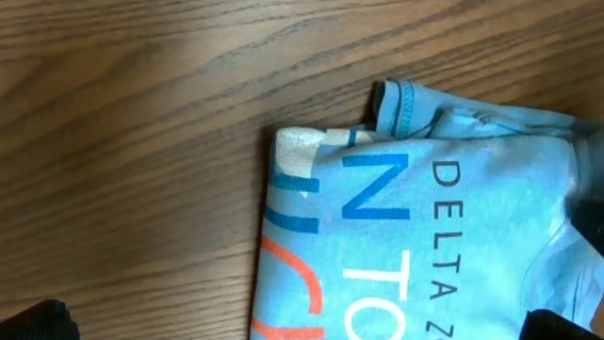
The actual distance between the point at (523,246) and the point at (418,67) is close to 4.5 inches.
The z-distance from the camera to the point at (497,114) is 10.9 inches.
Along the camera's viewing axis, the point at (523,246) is 10.3 inches out.
